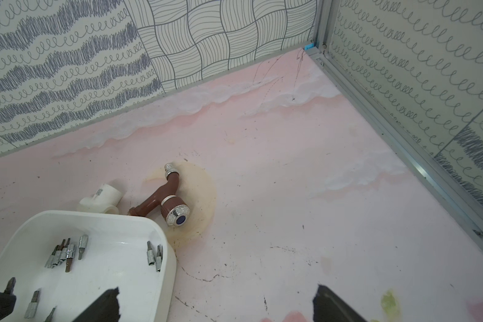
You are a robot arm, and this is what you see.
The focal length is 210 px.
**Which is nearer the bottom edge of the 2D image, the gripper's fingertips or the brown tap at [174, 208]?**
The gripper's fingertips are nearer the bottom of the 2D image than the brown tap at [174, 208].

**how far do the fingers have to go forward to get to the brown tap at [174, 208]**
Something like 183 mm.

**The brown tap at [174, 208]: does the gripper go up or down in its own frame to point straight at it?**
Go down.

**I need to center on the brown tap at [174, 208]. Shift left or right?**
Left, that's it.

